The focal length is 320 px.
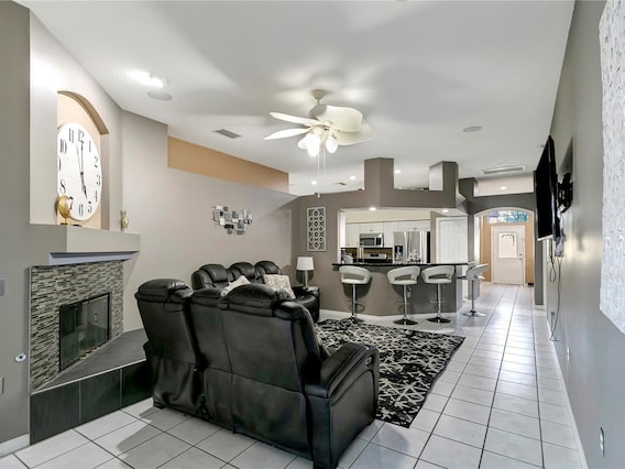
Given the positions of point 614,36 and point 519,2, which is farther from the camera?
point 519,2

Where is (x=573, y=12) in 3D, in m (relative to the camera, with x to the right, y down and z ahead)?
(1.85, -1.56, 2.27)

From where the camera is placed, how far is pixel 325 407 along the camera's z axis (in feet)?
6.26

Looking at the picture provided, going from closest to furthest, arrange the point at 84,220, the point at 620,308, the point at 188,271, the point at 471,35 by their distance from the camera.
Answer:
the point at 620,308, the point at 471,35, the point at 84,220, the point at 188,271

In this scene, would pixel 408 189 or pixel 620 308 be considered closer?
pixel 620 308

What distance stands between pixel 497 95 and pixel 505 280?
31.2 feet

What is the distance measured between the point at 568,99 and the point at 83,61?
13.9ft

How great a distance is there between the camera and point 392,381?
3.25 metres

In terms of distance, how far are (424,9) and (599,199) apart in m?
1.68

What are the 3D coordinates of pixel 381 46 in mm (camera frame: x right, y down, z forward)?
(573, -1560, 2692)

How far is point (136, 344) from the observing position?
3404 millimetres

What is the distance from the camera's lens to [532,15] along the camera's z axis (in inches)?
92.0

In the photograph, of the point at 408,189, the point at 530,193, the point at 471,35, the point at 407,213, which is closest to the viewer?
the point at 471,35

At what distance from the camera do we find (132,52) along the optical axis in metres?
2.84

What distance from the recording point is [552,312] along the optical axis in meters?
4.37

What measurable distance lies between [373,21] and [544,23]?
4.22 feet

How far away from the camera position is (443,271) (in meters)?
5.73

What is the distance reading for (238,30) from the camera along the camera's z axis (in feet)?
8.30

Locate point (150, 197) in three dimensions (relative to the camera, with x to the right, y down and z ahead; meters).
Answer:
(-2.13, -0.48, 4.28)

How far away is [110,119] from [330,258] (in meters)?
4.28

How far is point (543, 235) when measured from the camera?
11.1 feet

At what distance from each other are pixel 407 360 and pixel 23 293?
3.65 metres

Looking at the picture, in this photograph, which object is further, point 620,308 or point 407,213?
point 407,213
